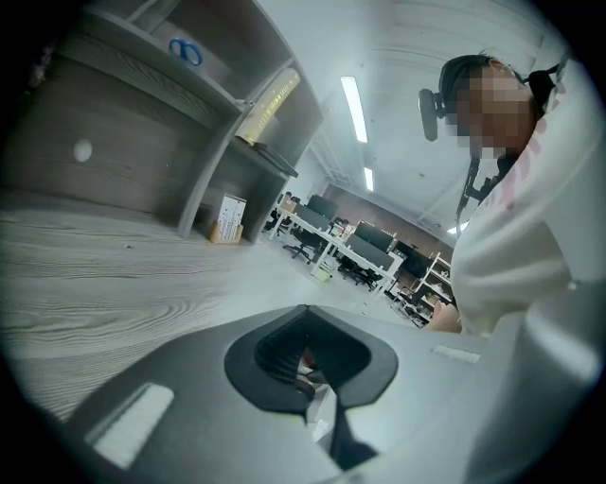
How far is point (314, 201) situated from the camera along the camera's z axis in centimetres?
278.4

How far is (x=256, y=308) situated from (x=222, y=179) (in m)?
0.419

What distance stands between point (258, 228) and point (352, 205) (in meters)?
4.755

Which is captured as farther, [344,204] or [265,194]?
[344,204]

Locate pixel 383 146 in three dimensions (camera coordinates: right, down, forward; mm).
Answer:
(1564, -1809, 2395)

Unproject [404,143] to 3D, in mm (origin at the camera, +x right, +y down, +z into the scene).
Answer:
(1747, -1645, 1944)

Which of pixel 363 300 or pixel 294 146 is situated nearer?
pixel 294 146

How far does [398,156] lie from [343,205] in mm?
2629

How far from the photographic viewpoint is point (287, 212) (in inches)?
112.49

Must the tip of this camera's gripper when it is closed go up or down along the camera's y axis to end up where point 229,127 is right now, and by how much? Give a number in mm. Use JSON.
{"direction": "up", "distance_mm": 303}

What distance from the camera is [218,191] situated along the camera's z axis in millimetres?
435

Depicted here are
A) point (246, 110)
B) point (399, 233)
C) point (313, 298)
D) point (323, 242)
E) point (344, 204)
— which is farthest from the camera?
point (344, 204)

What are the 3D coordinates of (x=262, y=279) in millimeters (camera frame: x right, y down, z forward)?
(-111, 112, 354)

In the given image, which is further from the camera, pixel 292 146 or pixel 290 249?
pixel 290 249

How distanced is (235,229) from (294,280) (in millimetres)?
256

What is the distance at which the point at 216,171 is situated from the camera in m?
0.391

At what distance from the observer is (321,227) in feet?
8.471

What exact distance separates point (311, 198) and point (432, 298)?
4.464m

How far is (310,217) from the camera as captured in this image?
269.1 cm

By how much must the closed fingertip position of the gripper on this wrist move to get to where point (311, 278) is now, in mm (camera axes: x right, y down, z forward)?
(92, 685, 2328)

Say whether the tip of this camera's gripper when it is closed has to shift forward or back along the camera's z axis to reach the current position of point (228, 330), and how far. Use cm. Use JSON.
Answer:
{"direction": "back", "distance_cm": 4.8}

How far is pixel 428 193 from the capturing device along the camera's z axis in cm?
271.3

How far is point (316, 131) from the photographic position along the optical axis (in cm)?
46.1

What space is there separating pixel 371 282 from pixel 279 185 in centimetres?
390.3

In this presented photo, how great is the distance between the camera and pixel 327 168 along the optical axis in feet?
14.618

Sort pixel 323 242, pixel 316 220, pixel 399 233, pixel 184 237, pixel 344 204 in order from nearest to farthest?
1. pixel 184 237
2. pixel 316 220
3. pixel 323 242
4. pixel 399 233
5. pixel 344 204

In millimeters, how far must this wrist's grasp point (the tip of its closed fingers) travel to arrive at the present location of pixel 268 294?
235
